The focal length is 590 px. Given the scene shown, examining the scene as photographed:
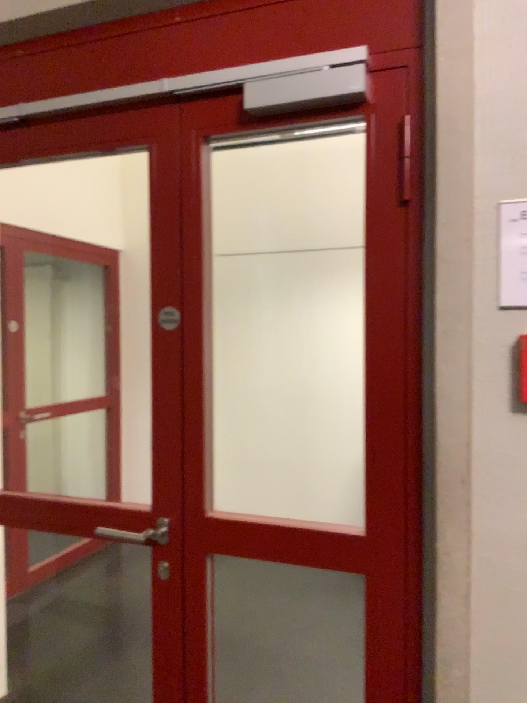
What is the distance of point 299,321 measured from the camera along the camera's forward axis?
4.22 metres

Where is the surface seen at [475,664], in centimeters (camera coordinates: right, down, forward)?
(44, 66, 122)

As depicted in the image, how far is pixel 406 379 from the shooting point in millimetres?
1287

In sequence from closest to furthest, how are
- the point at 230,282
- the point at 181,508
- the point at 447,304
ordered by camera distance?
the point at 447,304
the point at 181,508
the point at 230,282

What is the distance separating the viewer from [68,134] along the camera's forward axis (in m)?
1.60

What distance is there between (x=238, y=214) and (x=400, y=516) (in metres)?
3.38

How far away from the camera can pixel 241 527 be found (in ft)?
4.80

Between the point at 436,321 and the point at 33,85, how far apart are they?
127cm

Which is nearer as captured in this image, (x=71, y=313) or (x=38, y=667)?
(x=38, y=667)

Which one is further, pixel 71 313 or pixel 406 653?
pixel 71 313

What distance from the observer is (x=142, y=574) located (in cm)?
377

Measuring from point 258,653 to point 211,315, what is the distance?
2.32m

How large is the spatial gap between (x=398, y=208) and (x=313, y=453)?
3.09 metres

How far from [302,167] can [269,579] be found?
2758 millimetres

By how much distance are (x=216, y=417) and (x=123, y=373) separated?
78 cm

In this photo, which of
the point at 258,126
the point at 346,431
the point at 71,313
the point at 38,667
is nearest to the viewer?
the point at 258,126

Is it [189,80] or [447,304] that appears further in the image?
[189,80]

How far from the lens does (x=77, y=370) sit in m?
4.89

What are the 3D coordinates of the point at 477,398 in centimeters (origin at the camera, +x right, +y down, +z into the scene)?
(45, 11, 123)

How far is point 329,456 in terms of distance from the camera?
4.16 metres

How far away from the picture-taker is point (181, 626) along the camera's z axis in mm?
1523

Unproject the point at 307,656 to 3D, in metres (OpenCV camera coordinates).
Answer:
(0.22, 1.50, 2.83)

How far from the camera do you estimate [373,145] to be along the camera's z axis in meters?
1.32
